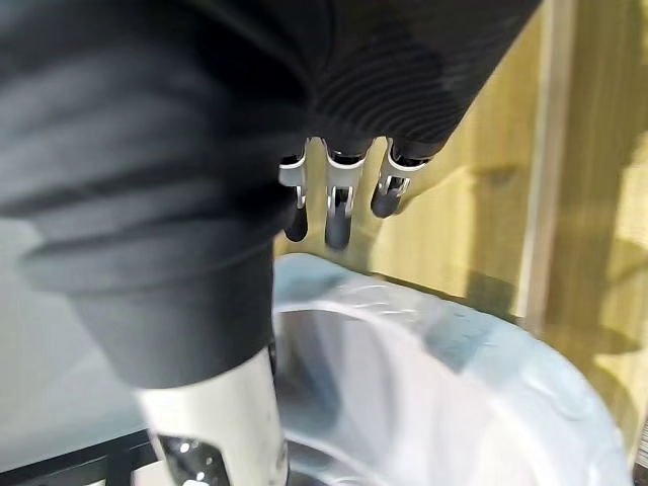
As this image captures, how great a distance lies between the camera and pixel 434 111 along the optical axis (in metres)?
0.071

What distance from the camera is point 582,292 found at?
12.2 centimetres

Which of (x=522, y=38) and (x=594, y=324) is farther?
(x=594, y=324)

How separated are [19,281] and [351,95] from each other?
0.878 ft

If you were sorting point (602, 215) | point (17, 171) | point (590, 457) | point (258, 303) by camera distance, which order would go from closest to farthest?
point (17, 171)
point (258, 303)
point (590, 457)
point (602, 215)

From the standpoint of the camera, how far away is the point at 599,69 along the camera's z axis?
0.098 metres

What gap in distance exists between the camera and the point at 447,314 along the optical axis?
4.96 inches

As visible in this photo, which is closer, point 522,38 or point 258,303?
point 258,303

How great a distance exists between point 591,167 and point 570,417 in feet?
0.282

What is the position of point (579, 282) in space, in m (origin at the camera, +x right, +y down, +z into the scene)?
(0.106, 0.011, 0.121)

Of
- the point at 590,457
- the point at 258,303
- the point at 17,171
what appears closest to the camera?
the point at 17,171

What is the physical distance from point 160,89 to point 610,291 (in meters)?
0.160

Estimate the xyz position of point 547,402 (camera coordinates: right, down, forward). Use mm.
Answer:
(70, 44, 91)

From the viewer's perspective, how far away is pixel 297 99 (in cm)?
5.0

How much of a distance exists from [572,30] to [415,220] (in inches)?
3.17

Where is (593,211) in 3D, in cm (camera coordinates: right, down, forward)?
(10.4, -1.7, 11.3)

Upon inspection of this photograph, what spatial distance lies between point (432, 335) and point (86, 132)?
0.124 m

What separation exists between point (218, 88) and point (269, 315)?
41mm

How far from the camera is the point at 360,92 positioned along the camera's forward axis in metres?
0.061

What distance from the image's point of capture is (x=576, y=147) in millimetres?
108

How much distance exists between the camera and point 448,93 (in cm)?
6.5

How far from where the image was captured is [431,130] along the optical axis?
0.080 m

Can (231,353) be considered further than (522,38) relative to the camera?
No
